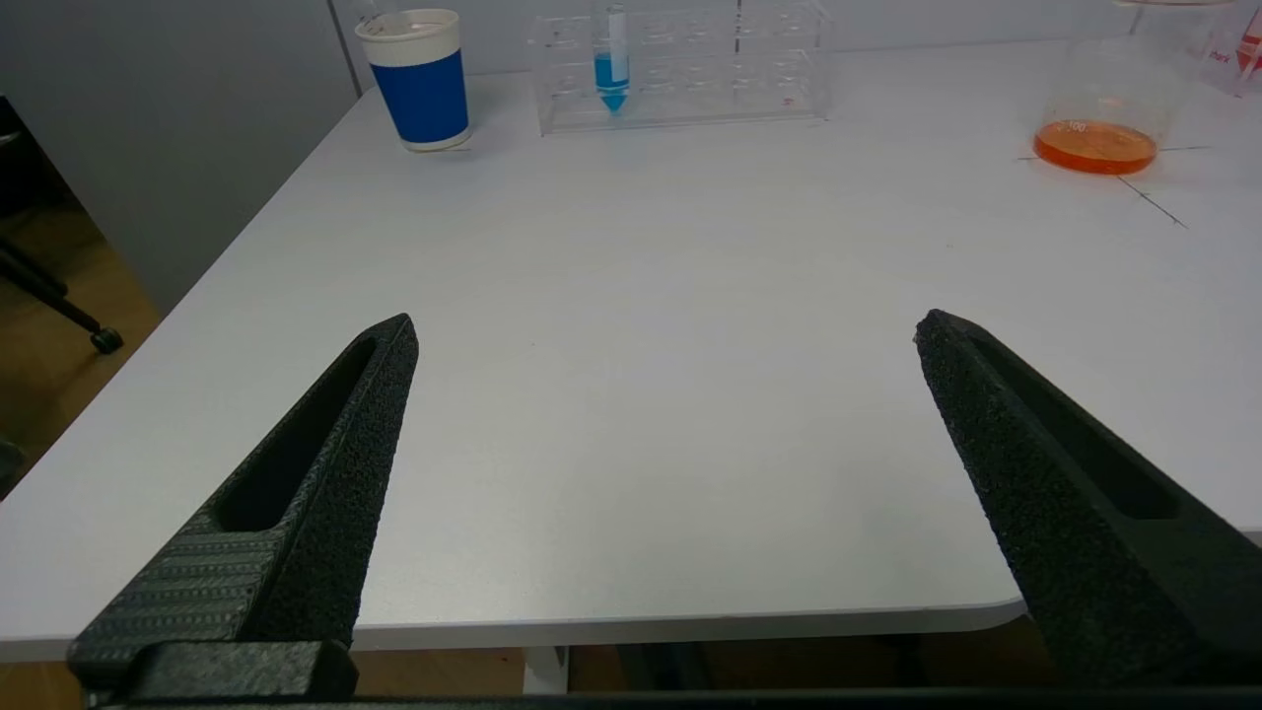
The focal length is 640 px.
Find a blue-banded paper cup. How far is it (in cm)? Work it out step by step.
Position in the image: (409, 37)
Endpoints: (378, 84), (462, 76)
Size in the image = sqrt((462 - 378)^2 + (84 - 76)^2) = 84 px
True size: about 6.5 cm
Depth = focal length * true size / size in the image = 640 * 6.5 / 84 = 49.5 cm
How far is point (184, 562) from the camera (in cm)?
7.0
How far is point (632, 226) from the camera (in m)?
0.405
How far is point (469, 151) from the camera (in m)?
0.515
